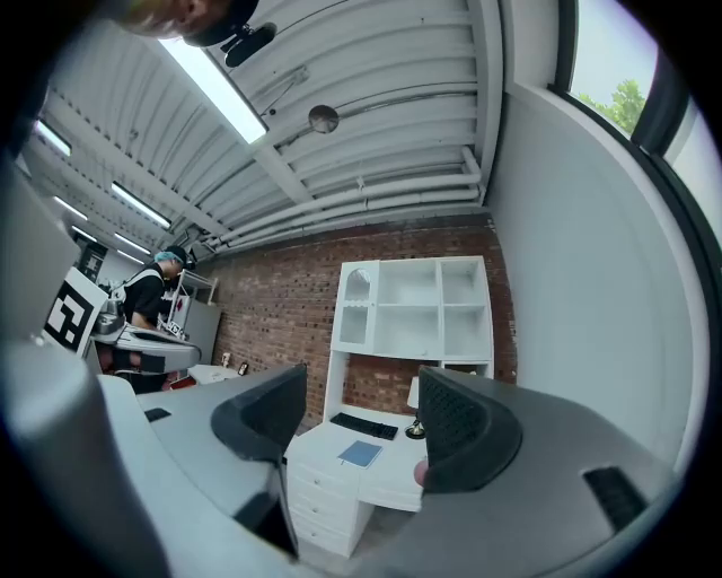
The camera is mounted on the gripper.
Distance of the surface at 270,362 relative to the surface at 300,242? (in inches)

57.4 inches.

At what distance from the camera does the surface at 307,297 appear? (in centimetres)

171.3 centimetres.

